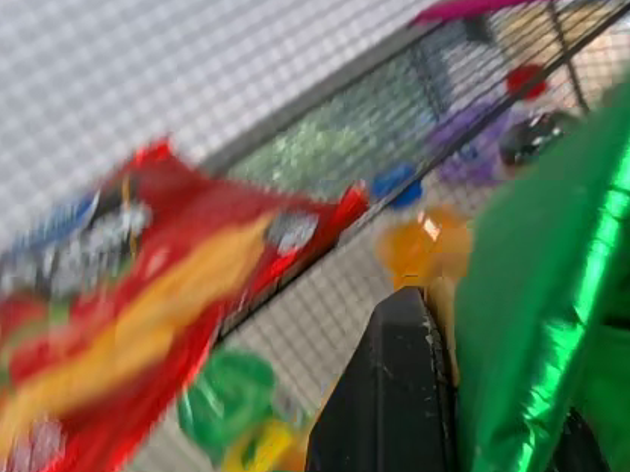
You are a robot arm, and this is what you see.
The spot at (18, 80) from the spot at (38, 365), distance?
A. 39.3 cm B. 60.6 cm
A
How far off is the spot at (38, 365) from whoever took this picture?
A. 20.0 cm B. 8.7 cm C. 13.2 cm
A
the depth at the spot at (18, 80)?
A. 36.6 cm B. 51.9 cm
B
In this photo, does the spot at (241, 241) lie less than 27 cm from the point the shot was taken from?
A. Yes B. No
A
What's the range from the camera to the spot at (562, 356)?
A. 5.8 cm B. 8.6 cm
A
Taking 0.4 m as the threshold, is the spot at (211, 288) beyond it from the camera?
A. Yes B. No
B
